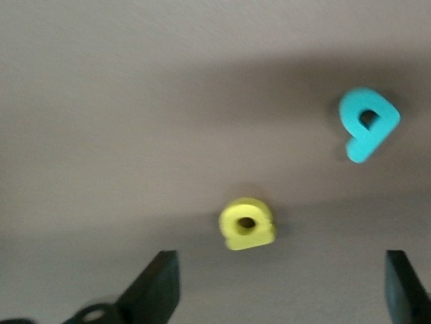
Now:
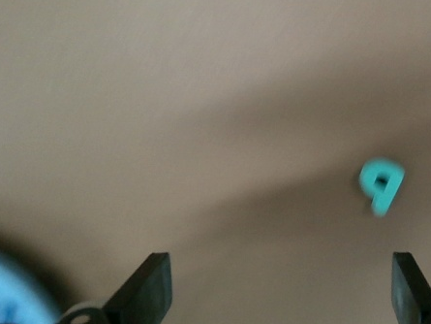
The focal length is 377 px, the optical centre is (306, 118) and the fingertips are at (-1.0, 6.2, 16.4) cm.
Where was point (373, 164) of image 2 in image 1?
[360, 95]
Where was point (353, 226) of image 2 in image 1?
[320, 165]
